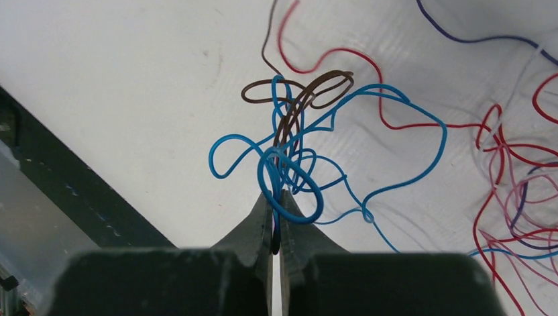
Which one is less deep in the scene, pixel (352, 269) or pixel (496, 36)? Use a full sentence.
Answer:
In the depth comparison of pixel (352, 269) and pixel (496, 36), the closer one is pixel (352, 269).
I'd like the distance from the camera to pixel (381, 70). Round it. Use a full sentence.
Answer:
Pixel (381, 70) lies at roughly 20 cm from the camera.
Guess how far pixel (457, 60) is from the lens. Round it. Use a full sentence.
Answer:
The distance from the camera to pixel (457, 60) is 18 cm.
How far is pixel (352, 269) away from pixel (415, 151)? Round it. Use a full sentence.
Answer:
A straight line from pixel (352, 269) to pixel (415, 151) would be 20 cm long.
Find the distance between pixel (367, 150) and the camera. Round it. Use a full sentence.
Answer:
Pixel (367, 150) lies at roughly 22 cm from the camera.
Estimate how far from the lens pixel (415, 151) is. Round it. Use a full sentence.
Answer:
The estimated depth of pixel (415, 151) from the camera is 21 cm.
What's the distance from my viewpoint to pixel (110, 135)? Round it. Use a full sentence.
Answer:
The distance between the lens and pixel (110, 135) is 35 cm.
